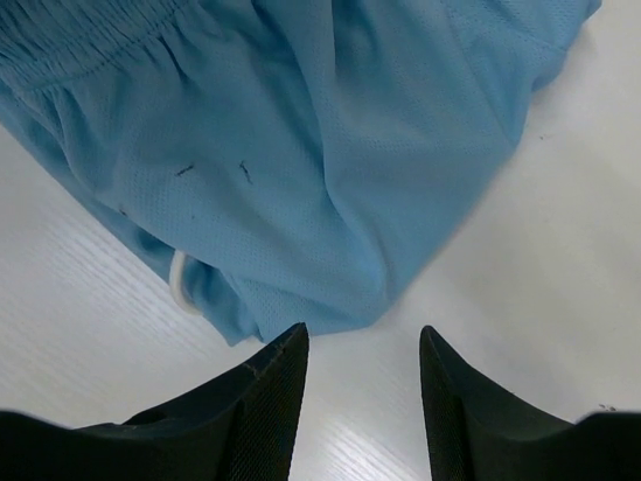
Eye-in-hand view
To line the gripper up with the white drawstring, it needs to move 8.3 cm left.
The along-axis distance from the fingertips to the white drawstring works out to 4.2 cm.
The distance separating the gathered elastic waistband from the fingertips is 14.7 cm.
